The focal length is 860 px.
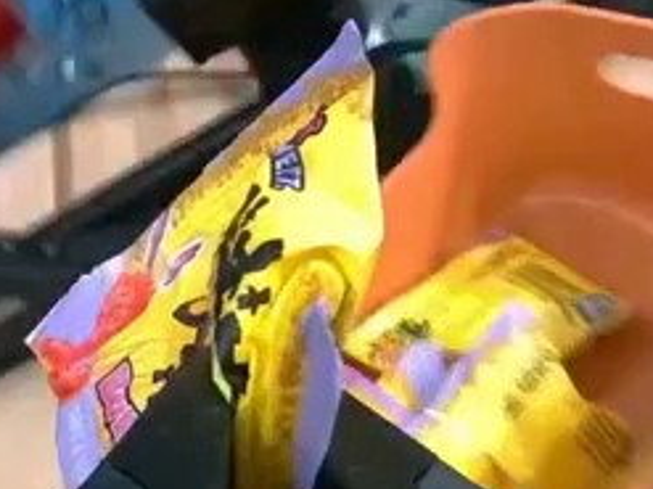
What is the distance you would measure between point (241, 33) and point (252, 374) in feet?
0.812

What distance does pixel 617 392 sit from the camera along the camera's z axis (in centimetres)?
27.9

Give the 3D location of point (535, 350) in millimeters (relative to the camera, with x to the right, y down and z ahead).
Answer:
(59, 31, 266)

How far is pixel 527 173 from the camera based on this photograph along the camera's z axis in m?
0.328

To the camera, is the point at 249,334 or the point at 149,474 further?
the point at 249,334

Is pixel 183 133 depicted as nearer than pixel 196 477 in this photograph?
No

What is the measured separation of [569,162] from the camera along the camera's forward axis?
1.052ft

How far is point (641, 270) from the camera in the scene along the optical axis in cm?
30.1

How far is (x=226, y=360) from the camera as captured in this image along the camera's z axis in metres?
0.094

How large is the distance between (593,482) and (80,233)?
0.242 m

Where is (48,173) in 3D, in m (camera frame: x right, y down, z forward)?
(-0.164, -0.043, 0.492)

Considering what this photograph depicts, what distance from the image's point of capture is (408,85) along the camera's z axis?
0.342 m

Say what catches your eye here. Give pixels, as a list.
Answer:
- yellow candy packet (218, 268)

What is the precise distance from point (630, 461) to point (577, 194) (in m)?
0.101

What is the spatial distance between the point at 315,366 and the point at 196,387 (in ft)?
0.048

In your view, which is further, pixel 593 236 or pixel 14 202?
pixel 14 202

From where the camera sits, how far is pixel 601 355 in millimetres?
288

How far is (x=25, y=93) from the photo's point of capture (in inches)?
82.88
